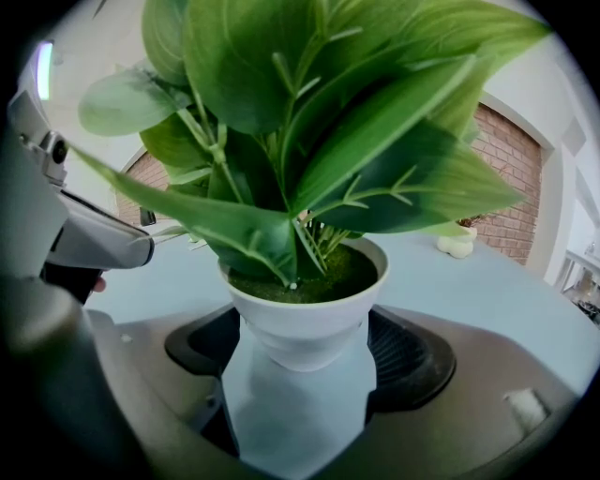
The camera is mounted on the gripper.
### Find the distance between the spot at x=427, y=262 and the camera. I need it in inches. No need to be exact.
9 in

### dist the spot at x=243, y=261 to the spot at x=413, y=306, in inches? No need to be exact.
8 in

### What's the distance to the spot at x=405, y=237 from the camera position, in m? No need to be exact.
0.38 m

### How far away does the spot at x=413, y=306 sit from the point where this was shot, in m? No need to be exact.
0.14 m

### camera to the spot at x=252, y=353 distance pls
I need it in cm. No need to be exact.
10 cm

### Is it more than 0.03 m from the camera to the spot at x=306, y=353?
yes

